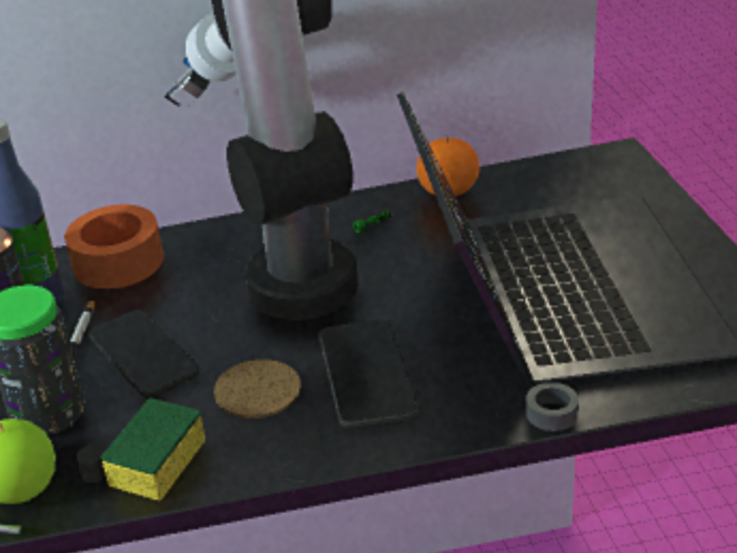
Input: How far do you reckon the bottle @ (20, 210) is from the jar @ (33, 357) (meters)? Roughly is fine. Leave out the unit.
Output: 0.2
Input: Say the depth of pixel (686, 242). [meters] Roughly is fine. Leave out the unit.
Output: 1.4
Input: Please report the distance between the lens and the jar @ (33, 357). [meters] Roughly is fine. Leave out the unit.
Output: 1.1
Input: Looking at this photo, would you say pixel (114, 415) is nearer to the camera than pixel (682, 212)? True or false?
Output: true
